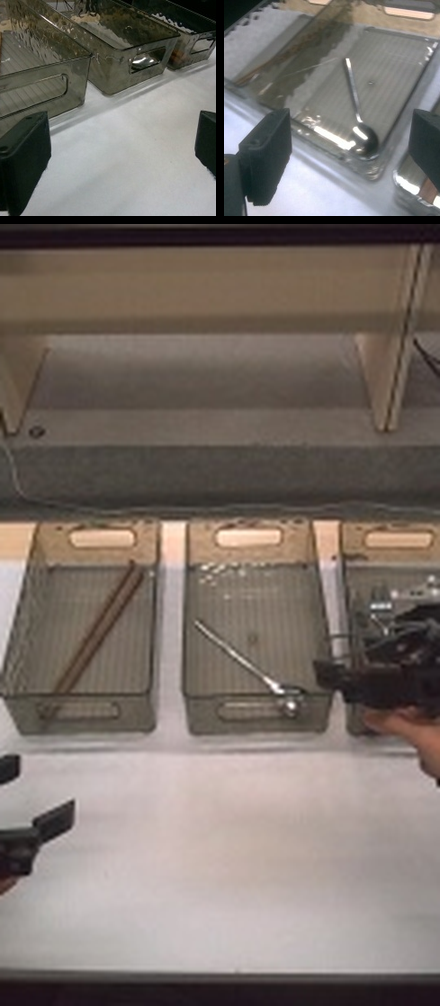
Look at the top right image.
(1) What's the camera depth reading for the spoon at (362, 134), in cm? Just the number.
Solution: 25.2
(2) Who is nearer to the camera, the surface at (233, 77) or the surface at (322, 35)?
Solution: surface at (322, 35)
(3) The surface at (360, 88) or the surface at (247, 52): which one is farther away from the camera?
Solution: surface at (247, 52)
(4) Which is the closer of the two, the surface at (306, 203) or the surface at (333, 136)?
Solution: surface at (306, 203)
(5) Find the distance between the surface at (306, 203) and the surface at (333, 136). Report lengths in cm. Just the number.
Solution: 8.8
(6) What's the distance from my viewpoint to the surface at (264, 156), in cm? Just the number.
Solution: 6.6
(7) Let me check the distance from the surface at (233, 77) to the spoon at (362, 134). Report lengths in cm. Just the number.
Solution: 28.7
(8) How far is the surface at (360, 88) to the surface at (247, 52), in cm? Just the number.
Solution: 25.1
